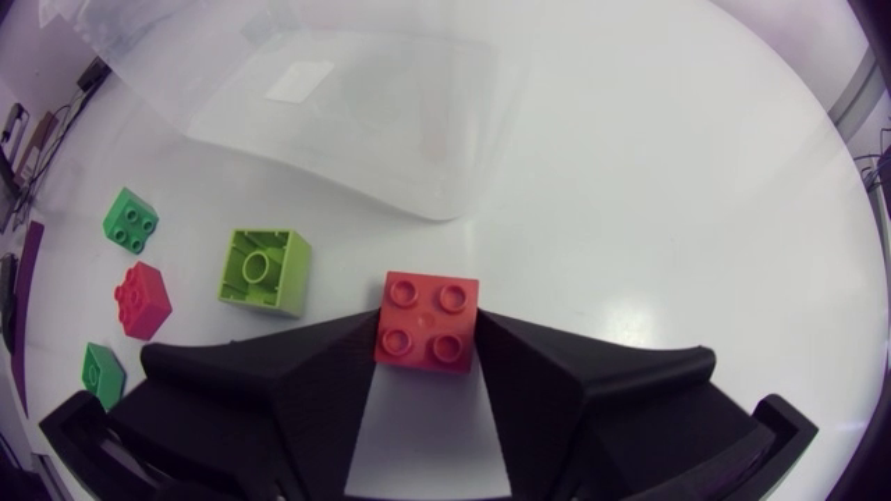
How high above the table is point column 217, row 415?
~7.2 centimeters

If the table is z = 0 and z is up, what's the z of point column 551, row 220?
~0.0 centimeters

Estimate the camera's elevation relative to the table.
~12.1 centimeters

